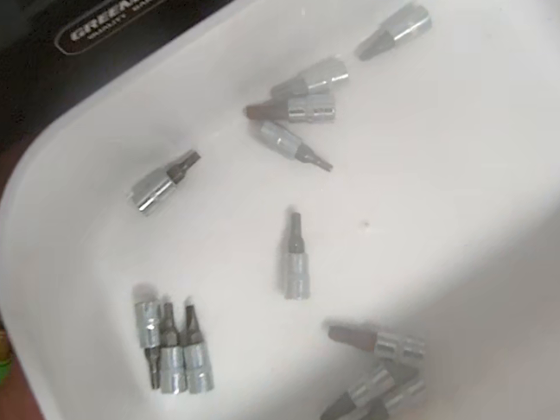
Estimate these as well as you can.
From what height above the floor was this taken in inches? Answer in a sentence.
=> The camera is at 10.0 in.
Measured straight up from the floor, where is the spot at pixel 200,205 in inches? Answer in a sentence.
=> It's 0.0 in up.
